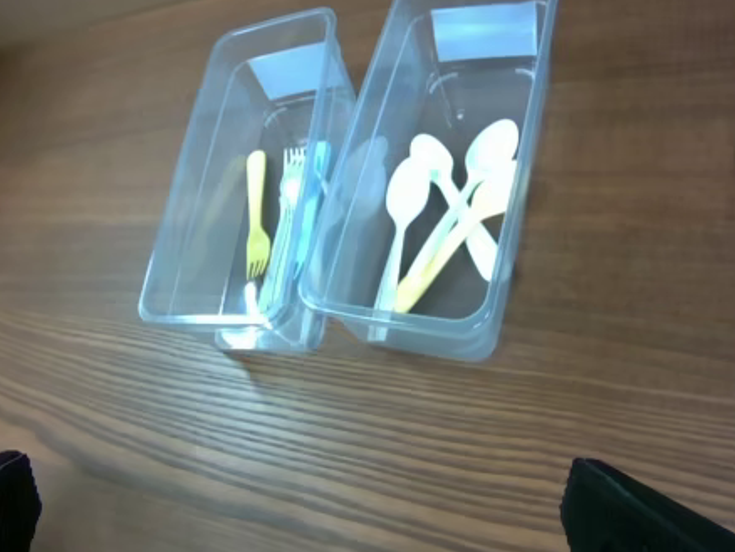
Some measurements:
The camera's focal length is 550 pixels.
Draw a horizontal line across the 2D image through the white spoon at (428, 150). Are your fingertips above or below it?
Below

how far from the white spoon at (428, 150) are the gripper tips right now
About 43.6 cm

